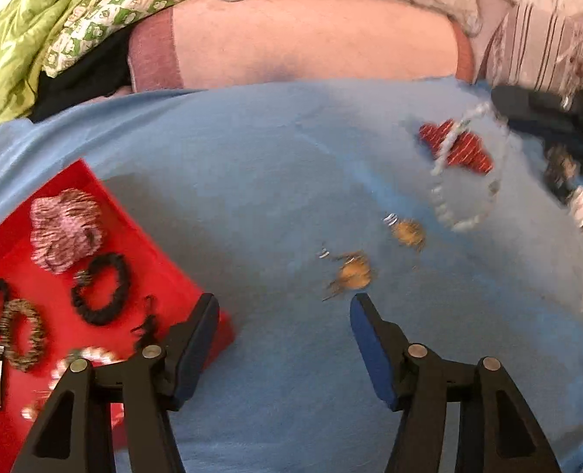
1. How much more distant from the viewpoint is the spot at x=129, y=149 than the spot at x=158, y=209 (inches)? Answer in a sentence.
The difference in camera distance, the spot at x=129, y=149 minus the spot at x=158, y=209, is 2.2 inches.
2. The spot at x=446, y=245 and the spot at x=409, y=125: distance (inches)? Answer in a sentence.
The distance of the spot at x=446, y=245 from the spot at x=409, y=125 is about 7.8 inches.
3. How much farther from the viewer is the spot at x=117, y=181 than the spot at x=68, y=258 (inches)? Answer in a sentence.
The spot at x=117, y=181 is more remote from the camera than the spot at x=68, y=258 by 3.3 inches.
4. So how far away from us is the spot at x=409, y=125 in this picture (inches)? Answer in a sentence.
The distance from the camera to the spot at x=409, y=125 is 12.4 inches.
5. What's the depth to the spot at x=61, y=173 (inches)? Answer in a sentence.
The camera is separated from the spot at x=61, y=173 by 7.4 inches.
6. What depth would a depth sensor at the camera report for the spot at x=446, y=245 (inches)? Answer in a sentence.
Seen from the camera, the spot at x=446, y=245 lies at a depth of 7.8 inches.
